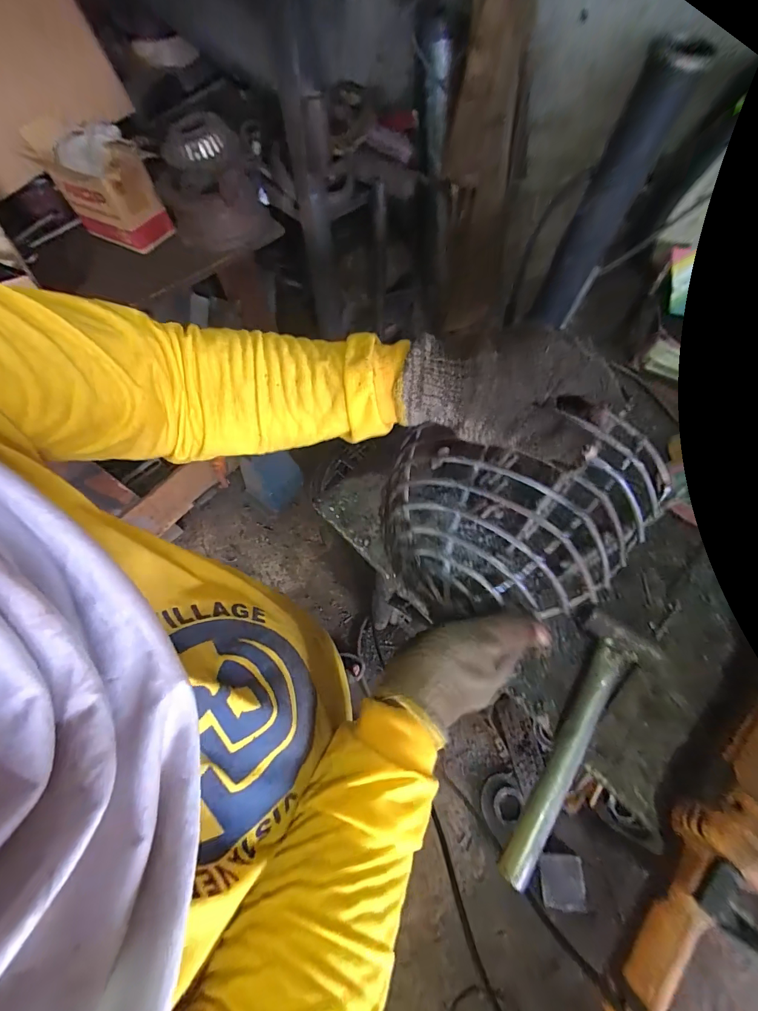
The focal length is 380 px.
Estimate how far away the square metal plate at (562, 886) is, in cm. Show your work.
Edge pixels: (563, 853), (563, 913)
True size parallel to the image plane ≈ 14.4 cm
Size in the image = 913 - 853 = 60 px
Distance = focal length × true size / size in the image = 380 × 14.4 / 60 = 91.2 cm
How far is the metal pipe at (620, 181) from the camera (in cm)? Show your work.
Edge pixels: (689, 41), (536, 325)
True size parallel to the image plane ≈ 37.3 cm
Size in the image = √((689 - 536)² + (325 - 41)²) = 323 px
Distance = focal length × true size / size in the image = 380 × 37.3 / 323 = 43.9 cm
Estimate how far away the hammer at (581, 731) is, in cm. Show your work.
Edge pixels: (635, 632), (498, 867)
True size parallel to the image plane ≈ 24.4 cm
Size in the image = √((635 - 498)² + (867 - 632)²) = 272 px
Distance = focal length × true size / size in the image = 380 × 24.4 / 272 = 34.1 cm
